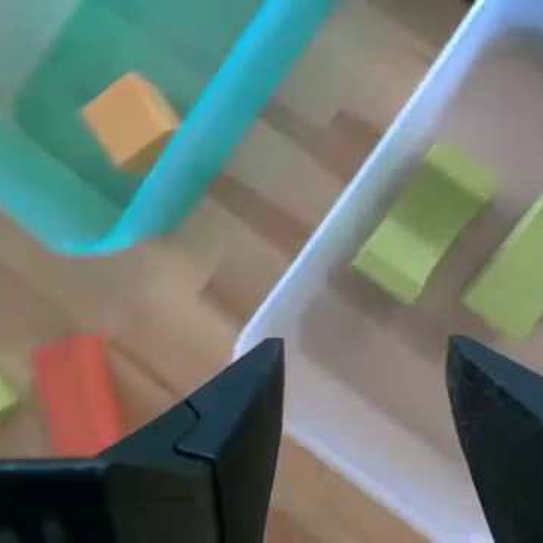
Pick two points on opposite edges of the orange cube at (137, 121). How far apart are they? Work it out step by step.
Actual size ≈ 3.4 cm
Edge pixels: (104, 148), (165, 99)
Size in pixels = √((165 - 104)² + (148 - 99)²) = 78 px
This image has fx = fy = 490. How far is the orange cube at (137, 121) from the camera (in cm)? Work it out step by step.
Depth = focal length · actual size / size in pixels = 490 · 3.4 / 78 = 21.4 cm
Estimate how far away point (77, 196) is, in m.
0.234
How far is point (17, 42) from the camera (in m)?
0.234
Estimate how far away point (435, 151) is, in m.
0.202
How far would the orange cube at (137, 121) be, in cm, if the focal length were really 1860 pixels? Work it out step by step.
Depth = focal length · actual size / size in pixels = 1860 · 3.4 / 78 = 81.1 cm
